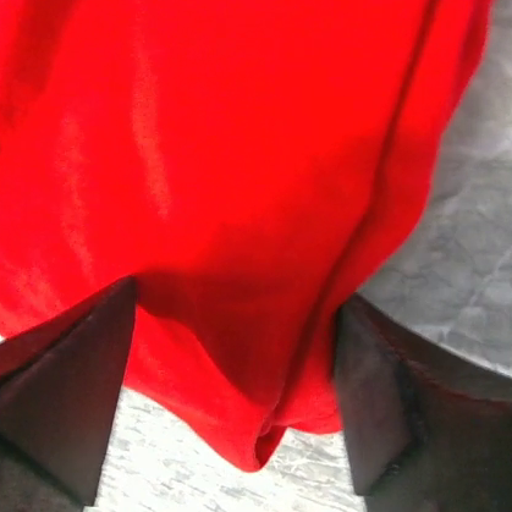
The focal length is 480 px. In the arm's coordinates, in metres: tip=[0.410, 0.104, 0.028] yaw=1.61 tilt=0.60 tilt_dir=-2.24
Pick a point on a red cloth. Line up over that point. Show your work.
Red cloth: pixel (209, 117)
Where the gripper would land: (228, 290)
Gap right in the picture ≈ 0.005 m, ignoring height (the point only appears left of the landing spot because of the viewpoint)
Gap up in the picture ≈ 0.058 m
Picture right, in the arm's axes = (cos(yaw), sin(yaw)) = (cos(1.61), sin(1.61)) = (-0.039, 0.999)
Picture up, in the arm's axes = (-sin(yaw), cos(yaw)) = (-0.999, -0.039)
Move = gap right × picture right + gap up × picture up = 0.005 × (-0.039, 0.999) + 0.058 × (-0.999, -0.039) = (-0.058, 0.003) m
New position = tip + move = (0.410, 0.104) + (-0.058, 0.003) = (0.352, 0.107) m
Length of the move = √((-0.058)² + 0.003²) = 0.058 m
Lined up before moving (within 0.02 m)? 0.058 ≥ 0.02, so no
